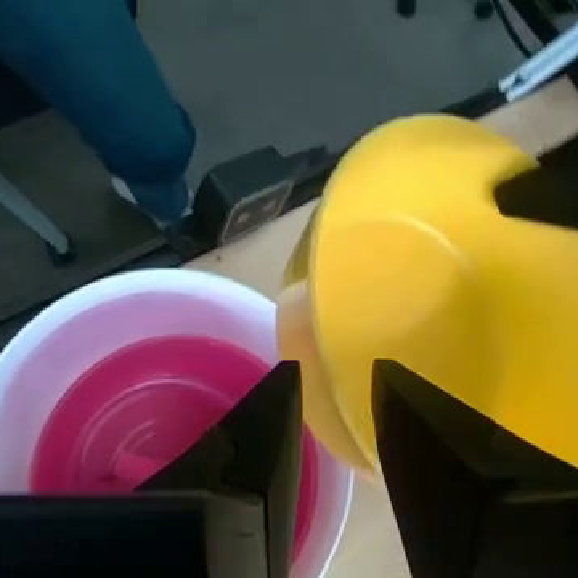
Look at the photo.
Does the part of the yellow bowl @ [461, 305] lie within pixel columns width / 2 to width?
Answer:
yes
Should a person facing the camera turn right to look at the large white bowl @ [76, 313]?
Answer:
yes
